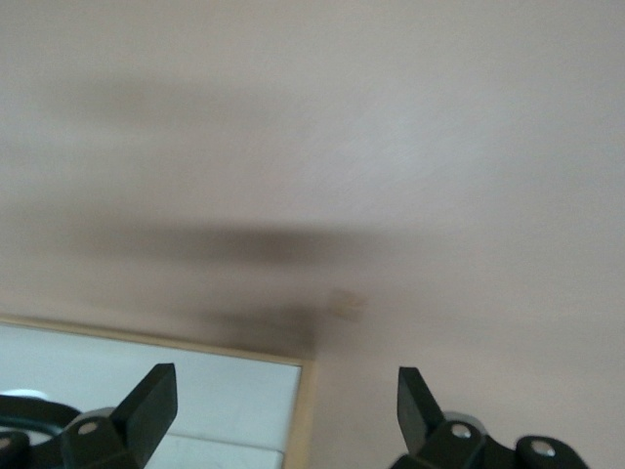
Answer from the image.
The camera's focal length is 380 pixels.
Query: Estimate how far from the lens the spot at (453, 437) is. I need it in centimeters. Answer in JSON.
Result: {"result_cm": 10}
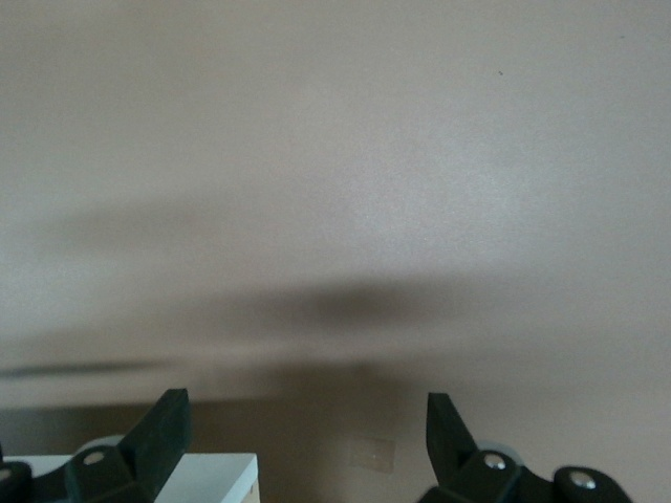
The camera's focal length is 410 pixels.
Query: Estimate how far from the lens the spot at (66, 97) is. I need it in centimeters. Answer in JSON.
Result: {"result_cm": 30}
